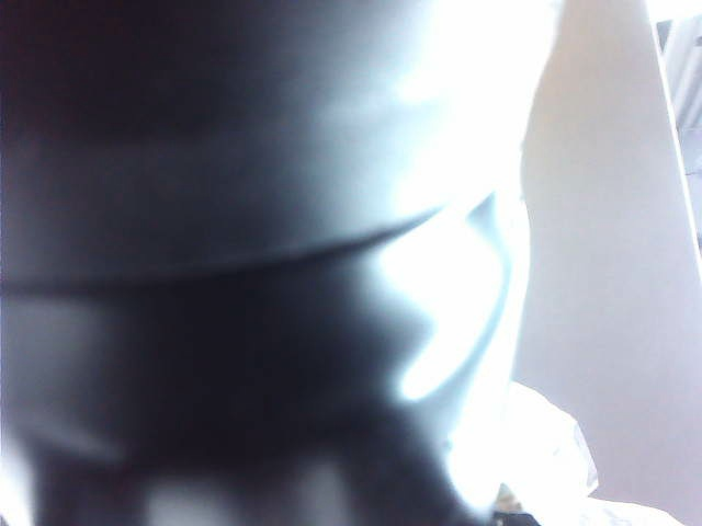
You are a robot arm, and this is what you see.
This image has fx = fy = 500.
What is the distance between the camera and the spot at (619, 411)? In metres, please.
0.492 m
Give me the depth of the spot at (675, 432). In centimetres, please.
47.1 cm
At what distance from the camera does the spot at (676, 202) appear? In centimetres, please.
49.6 cm
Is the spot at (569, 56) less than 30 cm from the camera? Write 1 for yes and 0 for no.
0
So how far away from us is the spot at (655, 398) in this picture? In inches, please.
19.0 in
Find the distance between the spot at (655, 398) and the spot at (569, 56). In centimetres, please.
37.4 cm
